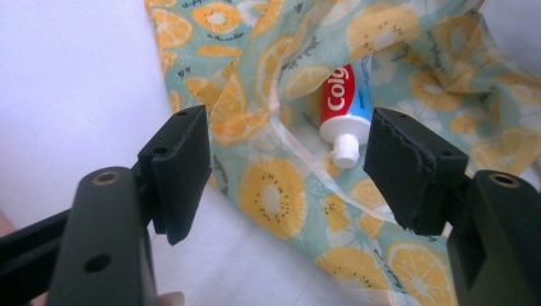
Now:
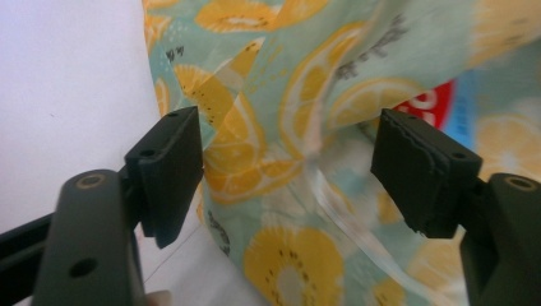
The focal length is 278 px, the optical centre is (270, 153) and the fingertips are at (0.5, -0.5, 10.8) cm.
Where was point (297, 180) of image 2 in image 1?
[268, 126]
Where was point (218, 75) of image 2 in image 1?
[214, 81]
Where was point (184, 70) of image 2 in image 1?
[191, 81]
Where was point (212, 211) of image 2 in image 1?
[216, 154]
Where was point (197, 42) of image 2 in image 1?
[198, 63]
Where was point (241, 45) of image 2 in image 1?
[227, 62]
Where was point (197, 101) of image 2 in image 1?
[200, 99]
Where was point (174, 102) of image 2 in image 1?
[184, 103]
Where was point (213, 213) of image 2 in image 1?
[217, 156]
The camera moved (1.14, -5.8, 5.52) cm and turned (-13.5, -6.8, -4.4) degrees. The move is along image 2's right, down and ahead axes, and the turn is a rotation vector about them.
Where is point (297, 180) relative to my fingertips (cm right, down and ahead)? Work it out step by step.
Same point in image 1: (268, 126)
Lens distortion: small
Without the rotation = (268, 126) rotated by (13.5, 6.8, 4.4) degrees = (307, 58)
Disparity in y = 58 - 180 = -122 px
Pixels from centre = 58 - 153 = -95 px
Depth = (focal length * move down - pixels from centre * move ahead) / disparity = (278 * (-5.8) - (-95) * 5.52) / (-122) = (-1612.4 - (-524.4)) / (-122) = -1088 / (-122) = 8.9 cm
Right of the camera = (x - centre x) * depth / focal length = (297 - 270) * 8.9 / 278 = 0.9 cm
Down from the camera = (y - centre y) * depth / focal length = (180 - 153) * 8.9 / 278 = 0.9 cm
Offset = (right, down, depth) - fingertips = (0.9, 0.9, 8.9) - (0.5, -0.5, 10.8) = (0.4, 1.4, -1.9) cm
Between the fingers? yes
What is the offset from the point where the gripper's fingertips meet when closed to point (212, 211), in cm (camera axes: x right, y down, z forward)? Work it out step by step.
Same point in image 1: (216, 154)
Lens distortion: small
Without the rotation = (216, 154) rotated by (13.5, 6.8, 4.4) degrees = (251, 85)
Disparity in y = 85 - 211 = -126 px
Pixels from centre = 85 - 153 = -68 px
Depth = (focal length * move down - pixels from centre * move ahead) / disparity = (278 * (-5.8) - (-68) * 5.52) / (-126) = (-1612.4 - (-375.36)) / (-126) = -1237.04 / (-126) = 9.8 cm
Right of the camera = (x - centre x) * depth / focal length = (212 - 270) * 9.8 / 278 = -2.0 cm
Down from the camera = (y - centre y) * depth / focal length = (211 - 153) * 9.8 / 278 = 2.0 cm
Offset = (right, down, depth) - fingertips = (-2.0, 2.0, 9.8) - (0.5, -0.5, 10.8) = (-2.5, 2.5, -1.0) cm
Between the fingers? no
